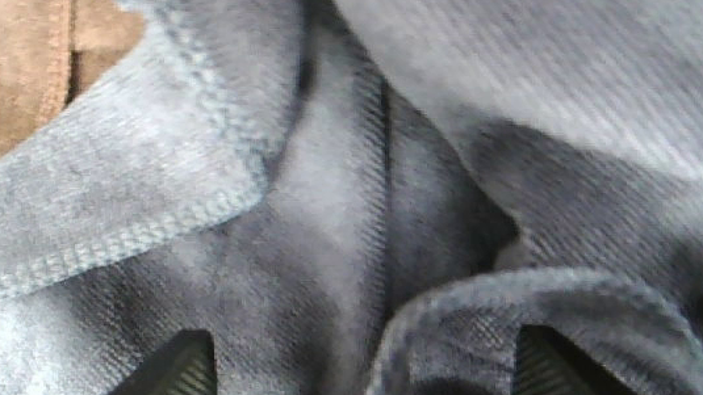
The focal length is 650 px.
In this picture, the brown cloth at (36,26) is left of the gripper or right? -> Left.
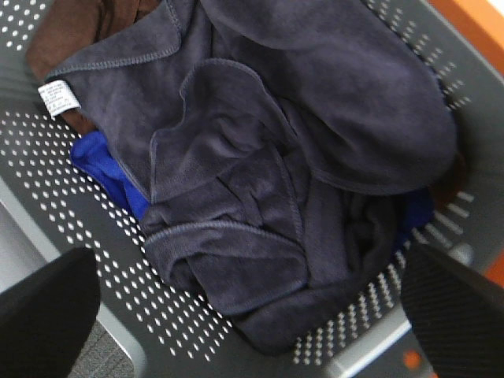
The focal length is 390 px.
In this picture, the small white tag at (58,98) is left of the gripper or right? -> Left.
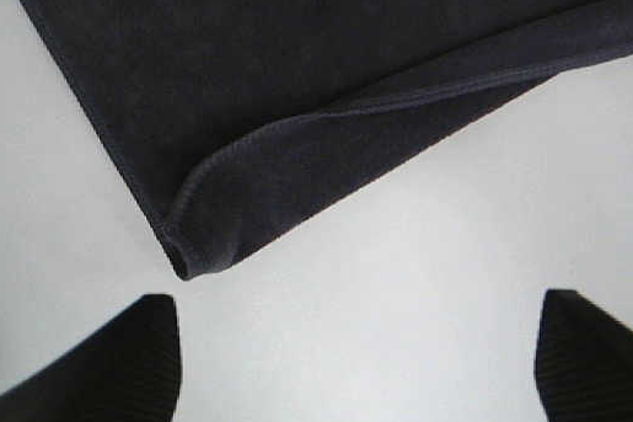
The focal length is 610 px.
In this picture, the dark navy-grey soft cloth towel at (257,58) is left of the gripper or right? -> Left.
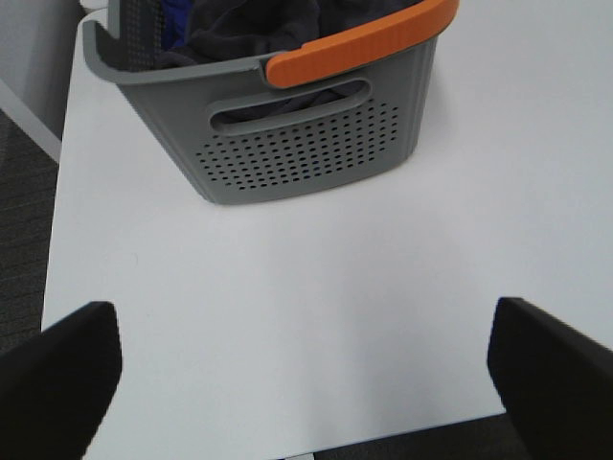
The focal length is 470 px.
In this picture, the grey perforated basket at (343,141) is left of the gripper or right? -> Right.
